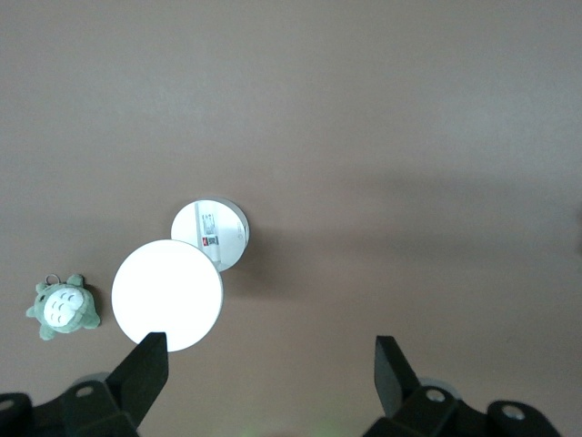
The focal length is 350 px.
(1) camera to the point at (510, 349) distance pls
[centimetres]
Solution: Looking through the camera, the point at (510, 349) is about 61.4 cm away.
(2) camera to the point at (214, 358) distance pls
[centimetres]
Solution: Looking through the camera, the point at (214, 358) is about 63.6 cm away.
(3) camera to the point at (276, 192) distance pls
[centimetres]
Solution: Looking through the camera, the point at (276, 192) is about 56.3 cm away.
(4) camera to the point at (484, 279) distance pls
[centimetres]
Solution: Looking through the camera, the point at (484, 279) is about 58.7 cm away.
(5) camera to the point at (477, 47) distance pls
[centimetres]
Solution: Looking through the camera, the point at (477, 47) is about 50.6 cm away.
(6) camera to the point at (112, 18) distance pls
[centimetres]
Solution: Looking through the camera, the point at (112, 18) is about 51.1 cm away.
(7) does the point at (500, 372) sit further than 100 cm away from the lens
Solution: Nope
